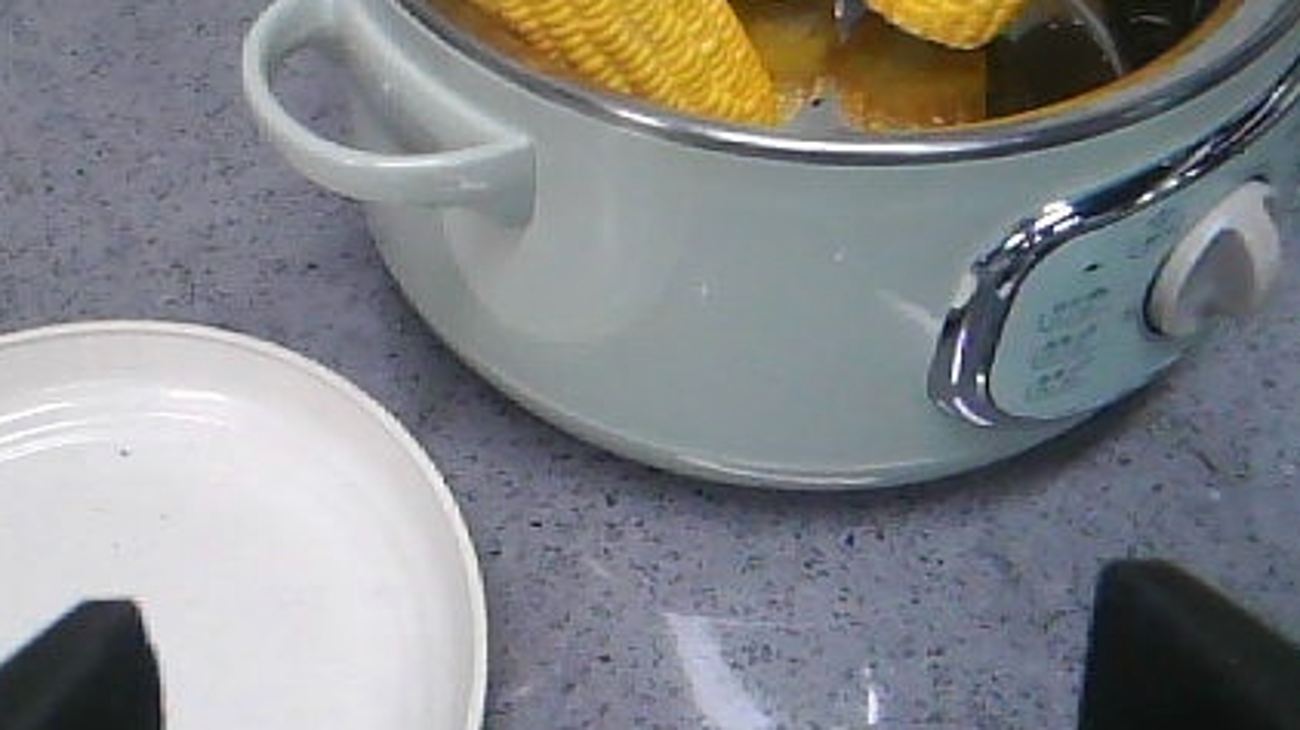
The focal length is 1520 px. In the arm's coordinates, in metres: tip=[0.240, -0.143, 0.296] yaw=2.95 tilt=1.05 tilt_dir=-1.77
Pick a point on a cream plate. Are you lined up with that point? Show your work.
Cream plate: at (198, 472)
Where the gripper would land if lowered straight down: below the picture
Gap right in the picture ~ -0.099 m
Gap up in the picture ~ 0.156 m
Picture right, in the arm's axes = (cos(yaw), sin(yaw)) = (cos(2.95), sin(2.95)) = (-0.982, 0.190)
Picture up, in the arm's axes = (-sin(yaw), cos(yaw)) = (-0.190, -0.982)
Move = gap right * picture right + gap up * picture up = -0.099 * (-0.982, 0.190) + 0.156 * (-0.190, -0.982) = (0.068, -0.172) m
Target = tip + move = (0.240, -0.143) + (0.068, -0.172) = (0.308, -0.315) m
Distance to move = sqrt(0.068**2 + (-0.172)**2) = 0.185 m
Lined up (within 0.02 m)? 0.185 >= 0.02, so no
